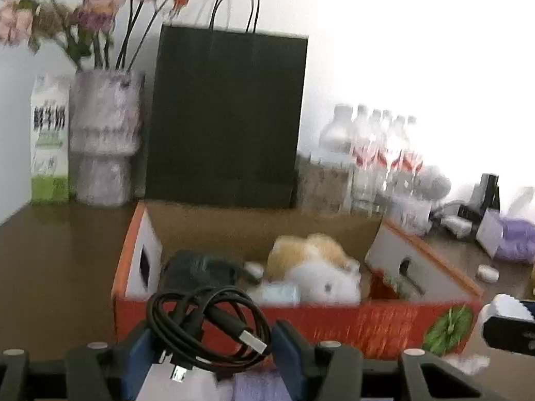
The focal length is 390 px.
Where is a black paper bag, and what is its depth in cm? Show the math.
Pixel: (222, 138)
Edges: (152, 111), (298, 125)
Apparent span = √((298 - 152)² + (125 - 111)²) = 147 px
Actual span ≈ 24.8 cm
Distance from the camera = focal length · actual span / apparent span = 390 · 24.8 / 147 = 65.8 cm
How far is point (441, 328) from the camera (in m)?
0.295
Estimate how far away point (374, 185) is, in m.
0.720
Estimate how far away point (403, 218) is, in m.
0.682
